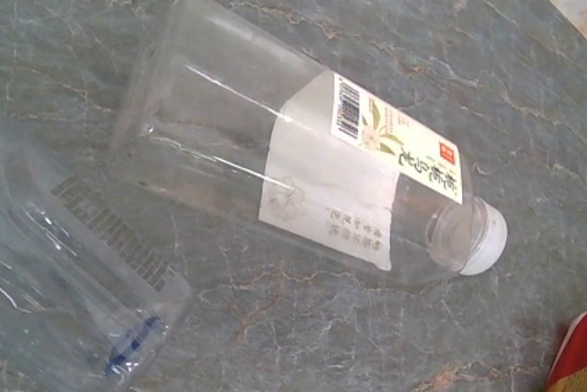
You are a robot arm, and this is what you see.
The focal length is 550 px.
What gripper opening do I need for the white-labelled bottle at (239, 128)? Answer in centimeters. The white-labelled bottle at (239, 128) is roughly 7.4 centimeters across.
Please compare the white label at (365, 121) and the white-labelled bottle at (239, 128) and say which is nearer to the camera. Out of the white label at (365, 121) and the white-labelled bottle at (239, 128), closest to the camera is the white-labelled bottle.
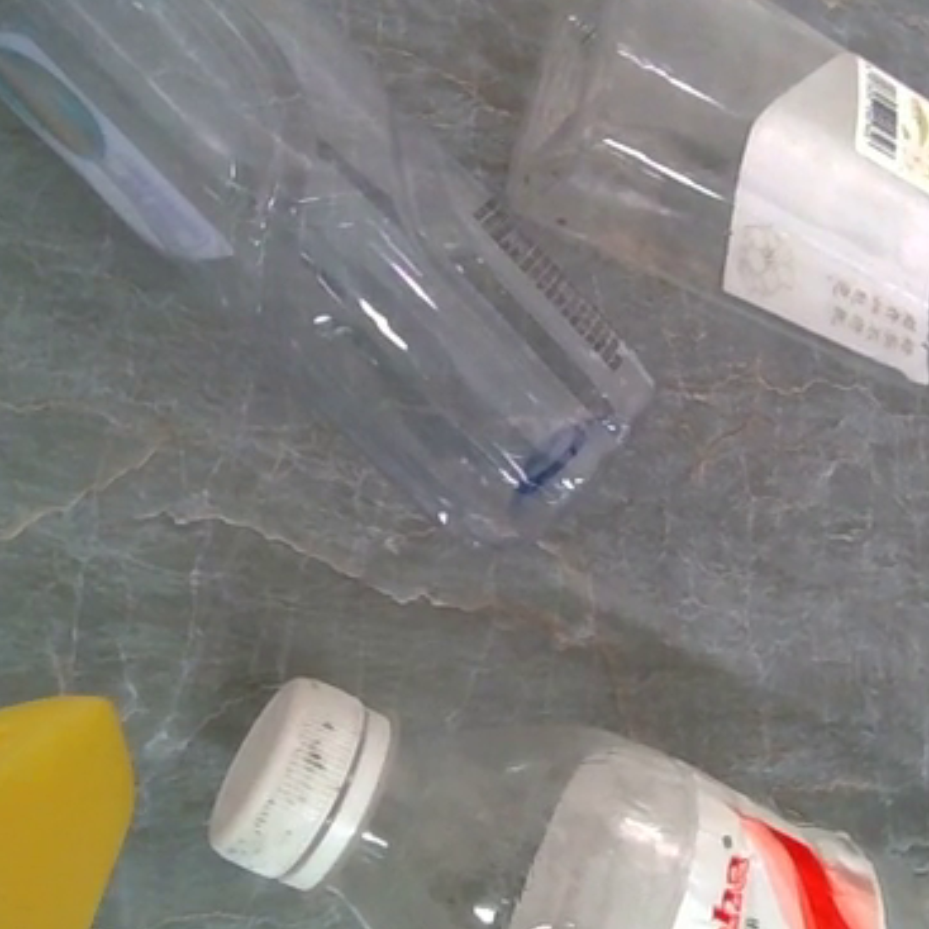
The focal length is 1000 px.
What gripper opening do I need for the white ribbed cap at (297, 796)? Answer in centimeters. The white ribbed cap at (297, 796) is roughly 2.4 centimeters across.
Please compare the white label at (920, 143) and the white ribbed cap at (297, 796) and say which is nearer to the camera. Out of the white label at (920, 143) and the white ribbed cap at (297, 796), closest to the camera is the white ribbed cap.
